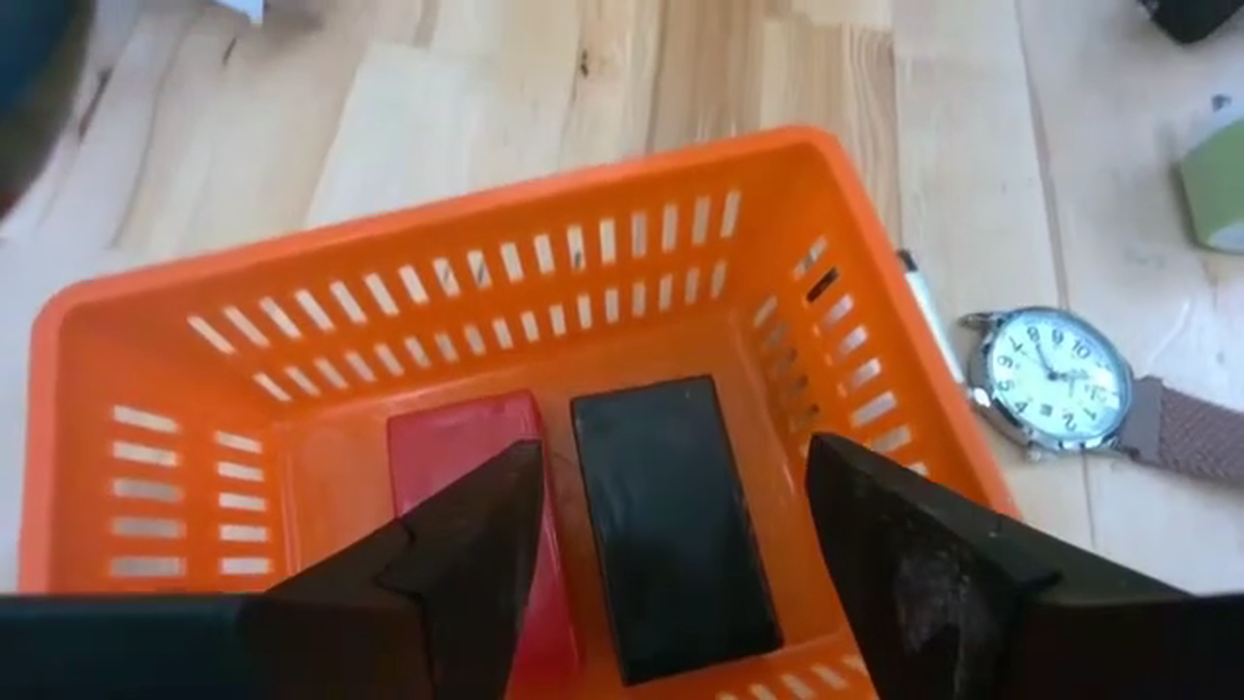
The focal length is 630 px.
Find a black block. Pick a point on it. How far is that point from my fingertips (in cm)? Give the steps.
Where the fingertips would meet: pixel (684, 466), depth ≈ 11.0 cm
Black block: pixel (671, 525), depth ≈ 13.5 cm
Ahead = object depth − fingertip depth = 13.5 − 11.0 = 2.5 cm
Right of the fingertips ≈ 0.0 cm
Down from the fingertips ≈ 1.7 cm
Distance = √(ahead² + right² + down²) = √(2.5² + 0.0² + 1.7²) = 3.0 cm
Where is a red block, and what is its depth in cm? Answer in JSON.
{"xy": [459, 440], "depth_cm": 14.3}
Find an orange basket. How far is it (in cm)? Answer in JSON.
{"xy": [234, 310], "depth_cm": 12.4}
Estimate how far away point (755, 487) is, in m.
0.158
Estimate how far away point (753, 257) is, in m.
0.153
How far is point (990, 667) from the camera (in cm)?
6.3
